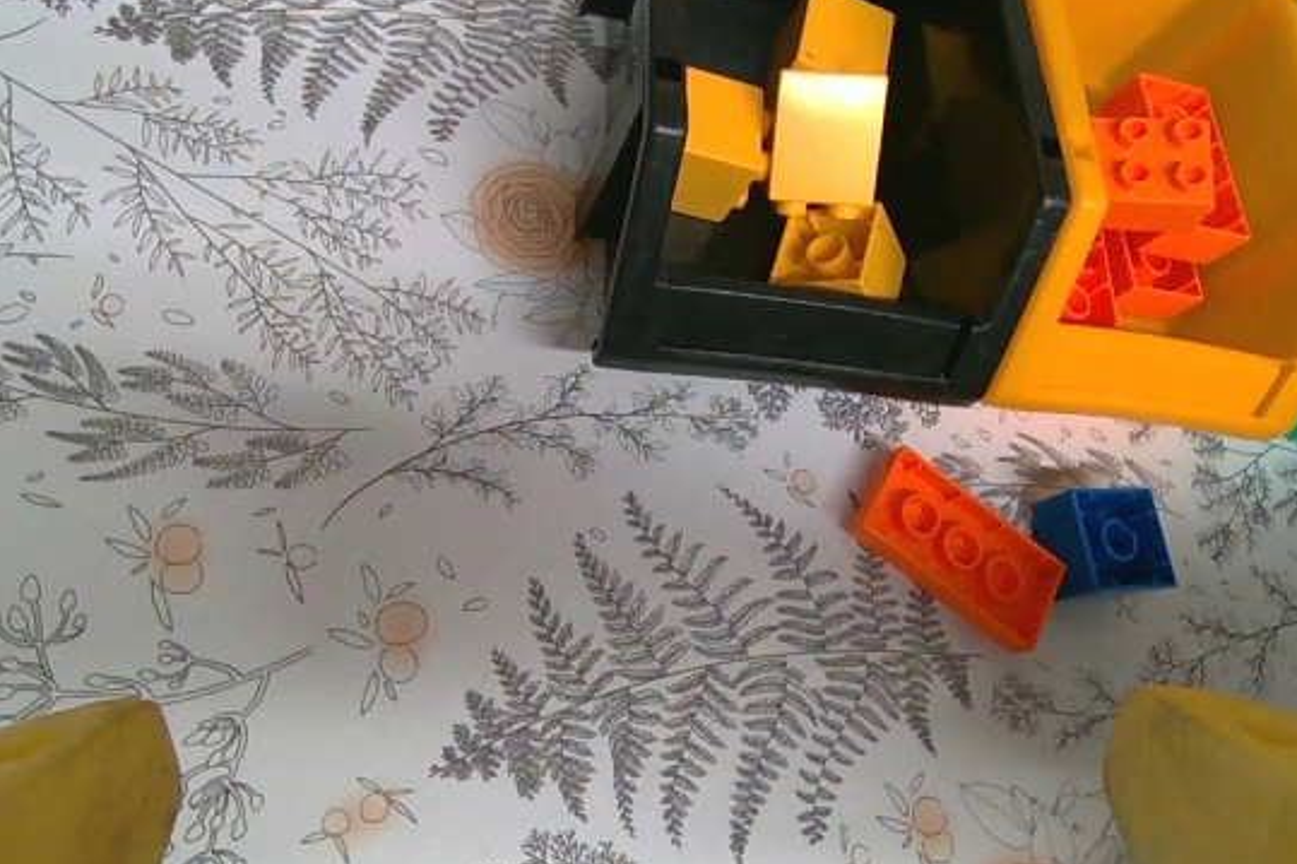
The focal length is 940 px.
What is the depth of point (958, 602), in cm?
27.5
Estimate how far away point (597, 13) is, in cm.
32.3
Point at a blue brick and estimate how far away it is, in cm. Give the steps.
Location: (1103, 535)
Edge pixels: (1044, 547), (1164, 534)
Apparent size = sqrt((1164 - 1044)^2 + (547 - 534)^2) = 121 px
True size ≈ 3.7 cm
Depth = focal length * true size / apparent size = 940 * 3.7 / 121 = 28.7 cm
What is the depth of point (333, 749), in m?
0.224
